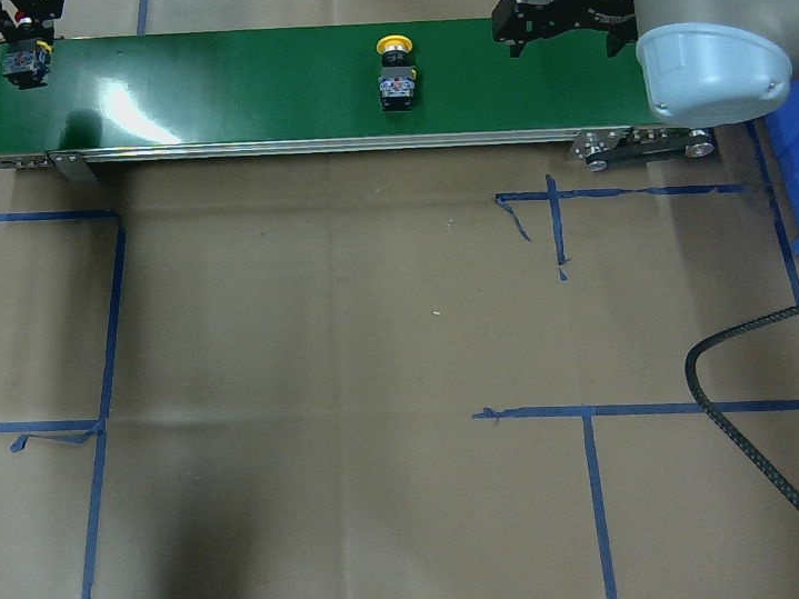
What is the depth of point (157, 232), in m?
0.885
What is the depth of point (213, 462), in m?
0.776
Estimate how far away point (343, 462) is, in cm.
76.8
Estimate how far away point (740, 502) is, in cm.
73.6
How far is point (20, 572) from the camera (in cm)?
74.3
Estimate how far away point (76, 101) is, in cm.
87.6
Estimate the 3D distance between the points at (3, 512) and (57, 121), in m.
0.412
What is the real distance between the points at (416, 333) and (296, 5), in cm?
45.8
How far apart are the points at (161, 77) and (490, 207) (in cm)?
40.3
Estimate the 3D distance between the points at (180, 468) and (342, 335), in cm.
21.2
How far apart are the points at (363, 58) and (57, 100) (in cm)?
35.2
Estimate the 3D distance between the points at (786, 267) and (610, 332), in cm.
20.9
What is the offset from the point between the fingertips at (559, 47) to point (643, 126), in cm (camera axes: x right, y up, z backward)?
11.8, -6.6, -8.7
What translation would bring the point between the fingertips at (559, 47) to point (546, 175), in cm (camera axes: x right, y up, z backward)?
2.8, -11.5, -13.8
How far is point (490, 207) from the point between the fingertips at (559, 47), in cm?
20.3
